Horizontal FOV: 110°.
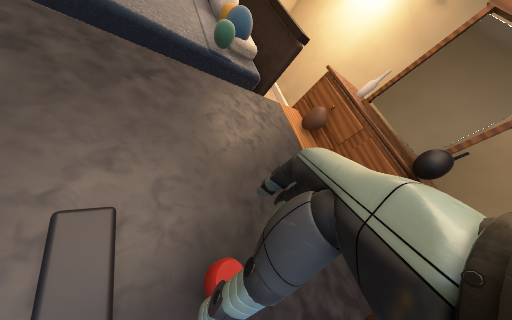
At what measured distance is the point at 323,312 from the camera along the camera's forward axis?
30.5cm

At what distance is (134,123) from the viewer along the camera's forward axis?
0.285 meters

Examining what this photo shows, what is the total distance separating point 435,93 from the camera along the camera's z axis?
102.1 centimetres

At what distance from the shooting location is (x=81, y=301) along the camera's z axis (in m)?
0.152

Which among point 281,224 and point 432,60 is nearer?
point 281,224

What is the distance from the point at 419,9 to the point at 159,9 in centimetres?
215.9

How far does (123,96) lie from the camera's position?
299mm

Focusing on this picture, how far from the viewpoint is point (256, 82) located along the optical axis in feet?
5.554

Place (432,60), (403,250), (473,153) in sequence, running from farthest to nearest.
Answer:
(473,153) > (432,60) > (403,250)

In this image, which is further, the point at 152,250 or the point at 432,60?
the point at 432,60

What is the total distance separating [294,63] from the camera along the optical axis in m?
2.617

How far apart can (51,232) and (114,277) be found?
2.77 inches

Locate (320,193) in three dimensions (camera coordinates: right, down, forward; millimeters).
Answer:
(34, 17, 93)

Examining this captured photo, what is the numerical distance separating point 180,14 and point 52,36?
4.764 ft

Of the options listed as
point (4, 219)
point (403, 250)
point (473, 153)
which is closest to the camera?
point (403, 250)

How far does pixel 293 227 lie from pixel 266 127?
460 millimetres

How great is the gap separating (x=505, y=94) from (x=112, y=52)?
5.010 ft

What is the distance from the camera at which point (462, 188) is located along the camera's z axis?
4.383 ft

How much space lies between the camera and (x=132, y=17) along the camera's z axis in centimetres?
103.5

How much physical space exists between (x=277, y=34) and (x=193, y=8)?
0.778 m

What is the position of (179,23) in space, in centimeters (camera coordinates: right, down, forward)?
(-54.8, -97.7, 128.7)

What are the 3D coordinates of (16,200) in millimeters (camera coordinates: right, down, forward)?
(-227, 38, 170)
